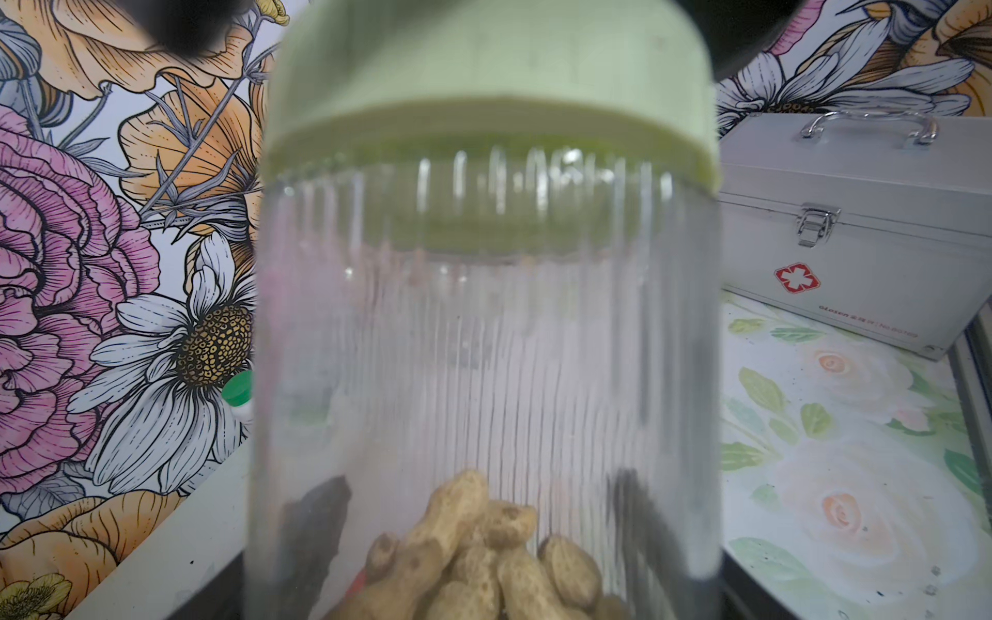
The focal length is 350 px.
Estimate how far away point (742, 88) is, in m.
0.489
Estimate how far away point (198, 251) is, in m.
0.421
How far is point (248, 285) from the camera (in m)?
0.472
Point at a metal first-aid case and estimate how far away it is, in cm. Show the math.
Pixel: (859, 225)
Endpoints: (854, 332), (858, 116)
Span in the image = √((858 − 854)² + (332 − 116)²) = 216 px
Physical span ≈ 22.5 cm
Depth = focal length × physical span ÷ span in the image = 350 × 22.5 ÷ 216 = 36.5 cm
